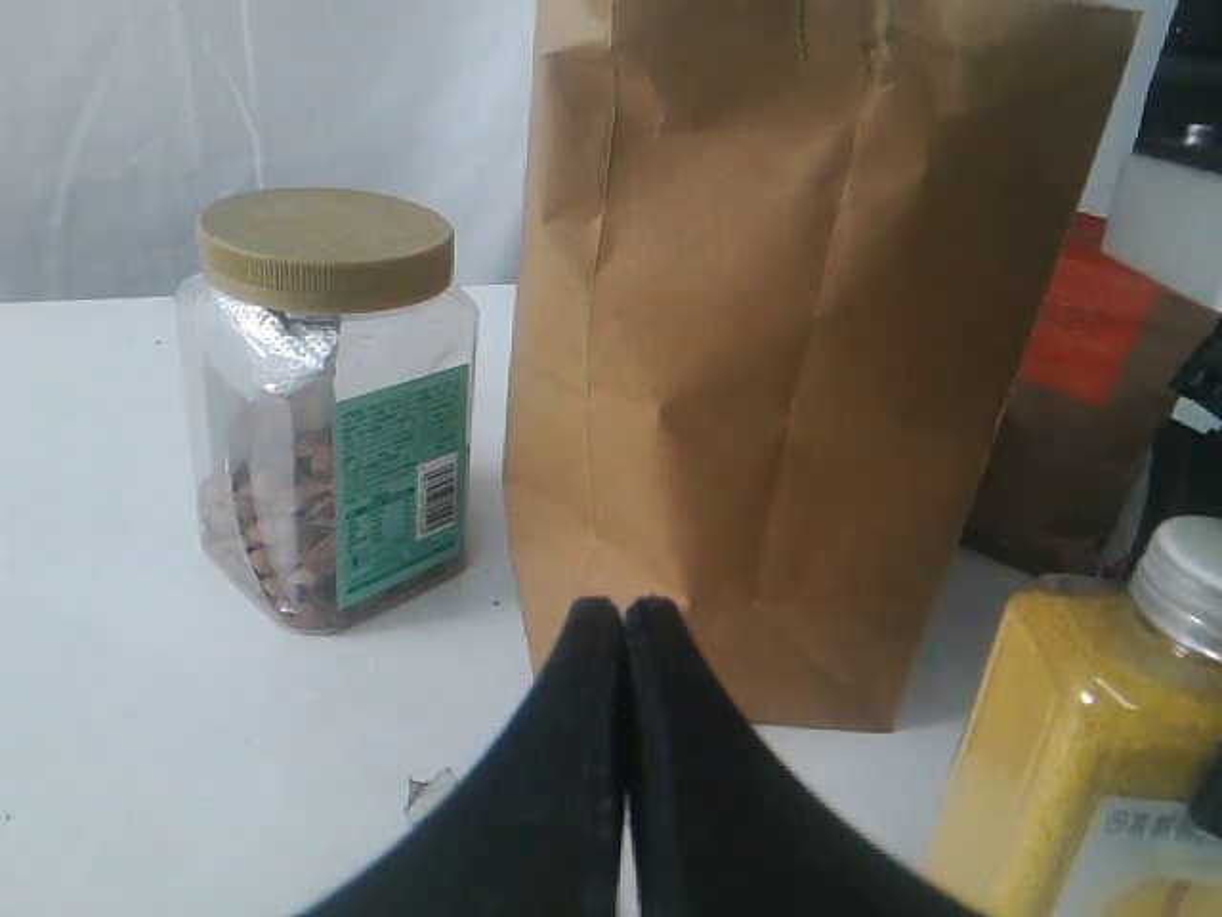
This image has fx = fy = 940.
**Please state where the jar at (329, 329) is relative to the camera as three numbers (x, y, z) in inches, using axes x right, y down, z forward.**
(-3.9, -1.2, 13.2)

